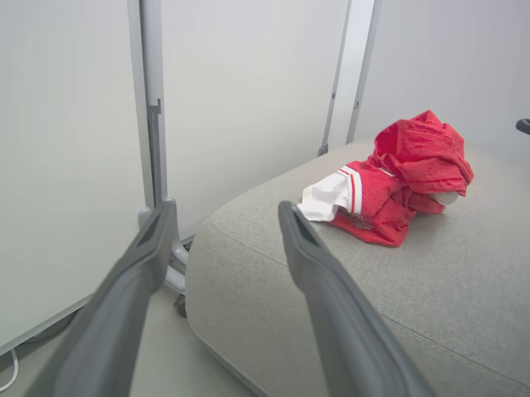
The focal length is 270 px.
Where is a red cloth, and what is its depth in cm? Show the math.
Position in the image: (418, 153)
Opposite edges: (340, 227), (459, 135)
Span in the image = sqrt((459 - 340)^2 + (227 - 135)^2) = 150 px
Actual span ≈ 19.9 cm
Distance from the camera = focal length * actual span / span in the image = 270 * 19.9 / 150 = 35.8 cm
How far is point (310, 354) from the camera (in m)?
0.326
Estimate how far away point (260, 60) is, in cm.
86.8
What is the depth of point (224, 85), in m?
0.776
